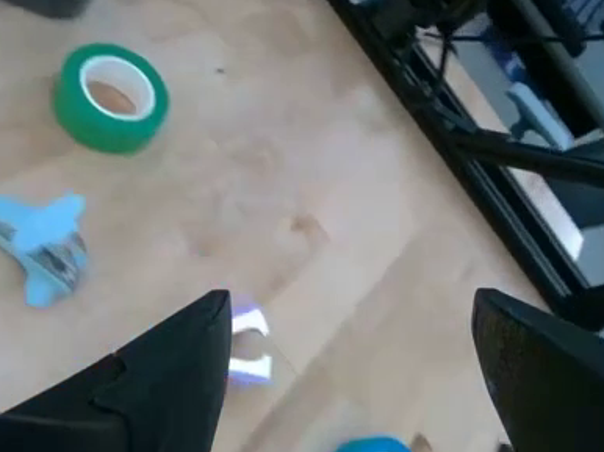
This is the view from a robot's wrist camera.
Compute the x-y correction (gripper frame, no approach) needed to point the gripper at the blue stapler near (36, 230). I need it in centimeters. left by 12.4 / down by 2.3
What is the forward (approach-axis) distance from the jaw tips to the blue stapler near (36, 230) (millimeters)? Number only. 104
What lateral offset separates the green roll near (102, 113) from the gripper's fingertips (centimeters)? left by 12.1
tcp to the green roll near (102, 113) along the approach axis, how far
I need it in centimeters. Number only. 18.3
